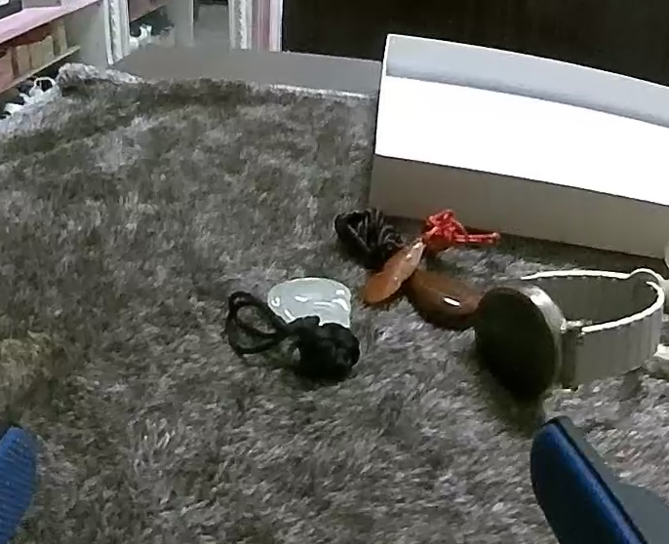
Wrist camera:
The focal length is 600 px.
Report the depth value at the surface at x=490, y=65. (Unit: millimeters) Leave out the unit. 469
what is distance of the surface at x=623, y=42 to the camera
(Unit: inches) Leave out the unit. 66.6
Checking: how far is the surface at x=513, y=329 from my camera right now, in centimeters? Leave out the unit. 20.4
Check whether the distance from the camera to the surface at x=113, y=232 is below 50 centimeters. Yes
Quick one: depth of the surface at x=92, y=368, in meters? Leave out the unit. 0.198
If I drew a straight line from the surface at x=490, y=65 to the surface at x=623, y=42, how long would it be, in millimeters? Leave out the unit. 1576
